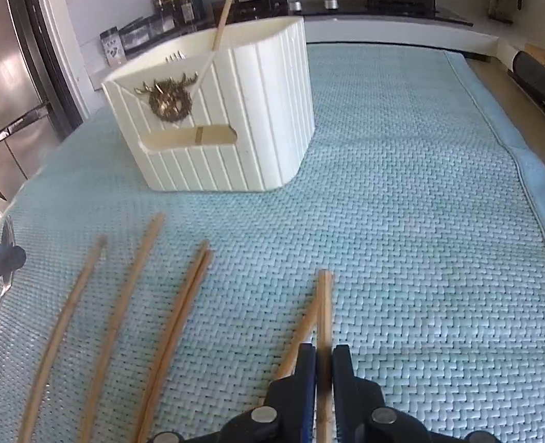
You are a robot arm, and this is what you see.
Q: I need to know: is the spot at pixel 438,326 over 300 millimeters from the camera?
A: nope
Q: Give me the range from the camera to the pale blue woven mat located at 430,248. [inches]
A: about 7.6 inches
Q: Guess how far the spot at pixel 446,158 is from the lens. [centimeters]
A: about 25.2 centimeters
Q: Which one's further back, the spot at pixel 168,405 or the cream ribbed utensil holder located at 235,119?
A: the cream ribbed utensil holder located at 235,119
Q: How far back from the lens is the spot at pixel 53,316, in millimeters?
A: about 221 millimeters
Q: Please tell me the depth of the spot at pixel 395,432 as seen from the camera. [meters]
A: about 0.055 meters
